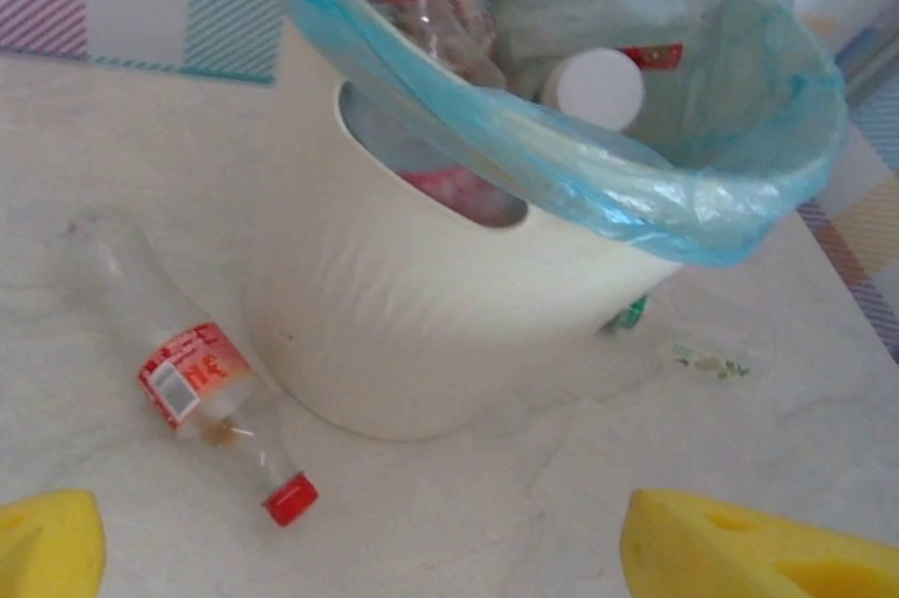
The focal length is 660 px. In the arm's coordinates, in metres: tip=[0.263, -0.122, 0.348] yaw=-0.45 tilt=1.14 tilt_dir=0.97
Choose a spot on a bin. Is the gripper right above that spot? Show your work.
Bin: at (409, 326)
Spot straight below the gripper: below the image
Error right in the image: about 0.079 m
Error up in the image: about 0.154 m
Image right, in the arm's axes = (cos(yaw), sin(yaw)) = (cos(-0.45), sin(-0.45)) = (0.900, -0.435)
Image up, in the arm's axes = (-sin(yaw), cos(yaw)) = (0.435, 0.900)
Move = error right * image right + error up * image up = 0.079 * (0.900, -0.435) + 0.154 * (0.435, 0.900) = (0.138, 0.104) m
New position = tip + move = (0.263, -0.122) + (0.138, 0.104) = (0.401, -0.018) m
Distance to move = sqrt(0.138^2 + 0.104^2) = 0.173 m
Lined up (within 0.02 m)? 0.173 >= 0.02, so no
